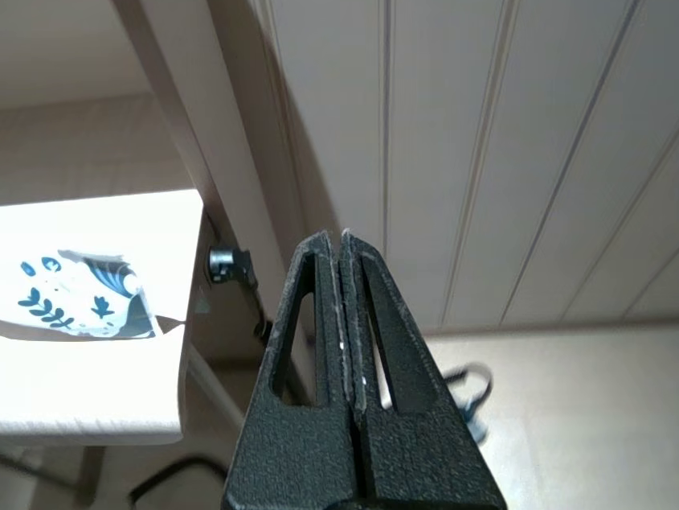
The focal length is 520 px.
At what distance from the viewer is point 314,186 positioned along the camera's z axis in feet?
2.324

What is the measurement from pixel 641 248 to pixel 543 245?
162 millimetres

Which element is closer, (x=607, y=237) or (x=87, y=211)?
(x=87, y=211)

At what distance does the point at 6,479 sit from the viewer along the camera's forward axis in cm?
108.8

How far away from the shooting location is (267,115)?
59.8 cm

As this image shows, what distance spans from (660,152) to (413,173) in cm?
30.9

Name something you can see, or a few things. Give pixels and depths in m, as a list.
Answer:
- table (14, 411): 0.373 m
- printed bag (84, 298): 0.419 m

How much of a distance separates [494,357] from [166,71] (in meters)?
1.013

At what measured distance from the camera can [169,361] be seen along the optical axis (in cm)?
38.3

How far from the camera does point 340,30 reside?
0.517m

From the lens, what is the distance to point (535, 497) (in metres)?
1.020

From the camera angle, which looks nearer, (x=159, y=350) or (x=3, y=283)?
(x=159, y=350)

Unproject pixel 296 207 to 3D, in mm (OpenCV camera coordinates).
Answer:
(-64, -68, 745)

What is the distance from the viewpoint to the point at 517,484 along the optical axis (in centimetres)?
103.3

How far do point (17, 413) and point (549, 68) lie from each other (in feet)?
1.983

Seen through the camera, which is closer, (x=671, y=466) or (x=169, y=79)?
(x=169, y=79)

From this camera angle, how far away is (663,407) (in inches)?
43.20

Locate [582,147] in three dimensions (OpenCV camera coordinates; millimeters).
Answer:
(303, -135, 679)
